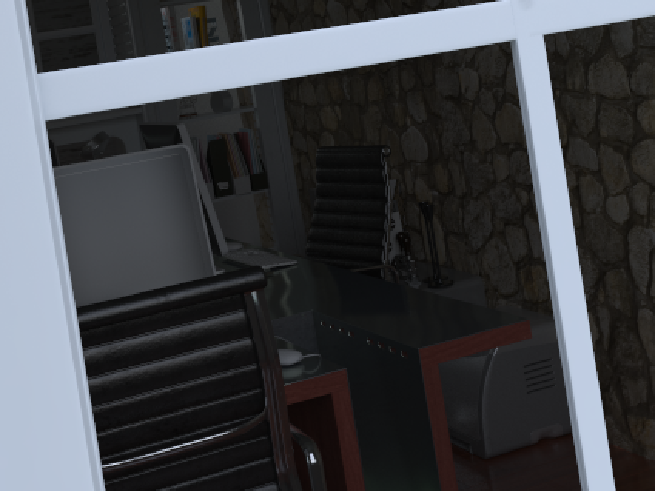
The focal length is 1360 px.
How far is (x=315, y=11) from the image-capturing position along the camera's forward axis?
19.6 feet

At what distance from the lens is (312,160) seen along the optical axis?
6382mm

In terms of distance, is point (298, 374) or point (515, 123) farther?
point (515, 123)

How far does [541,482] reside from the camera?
4.16m

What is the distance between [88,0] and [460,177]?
2468 mm

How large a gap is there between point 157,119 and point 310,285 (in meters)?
2.75

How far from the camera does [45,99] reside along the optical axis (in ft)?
2.13

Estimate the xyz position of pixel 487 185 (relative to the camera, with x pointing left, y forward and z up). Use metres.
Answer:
(-0.56, 4.79, 0.21)

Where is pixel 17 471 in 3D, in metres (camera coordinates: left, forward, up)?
(0.14, 0.64, -0.10)

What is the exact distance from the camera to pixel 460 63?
477 centimetres

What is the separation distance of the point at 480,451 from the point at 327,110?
6.79 ft

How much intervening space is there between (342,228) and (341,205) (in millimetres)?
79

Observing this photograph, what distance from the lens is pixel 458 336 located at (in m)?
2.94

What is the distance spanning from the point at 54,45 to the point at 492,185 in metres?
2.69

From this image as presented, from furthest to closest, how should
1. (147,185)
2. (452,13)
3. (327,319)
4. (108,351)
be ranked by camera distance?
1. (327,319)
2. (147,185)
3. (108,351)
4. (452,13)

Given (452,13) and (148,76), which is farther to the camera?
(452,13)

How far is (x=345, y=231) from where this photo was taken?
4.60 m

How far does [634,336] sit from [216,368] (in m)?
1.98

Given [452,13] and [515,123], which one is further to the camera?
[515,123]

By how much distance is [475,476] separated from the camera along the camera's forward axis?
4.32 m

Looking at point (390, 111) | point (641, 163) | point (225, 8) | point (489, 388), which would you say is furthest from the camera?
point (225, 8)

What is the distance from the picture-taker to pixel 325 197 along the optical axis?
474 centimetres

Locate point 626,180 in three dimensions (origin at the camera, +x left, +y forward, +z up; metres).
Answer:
(-0.87, 3.96, 0.19)
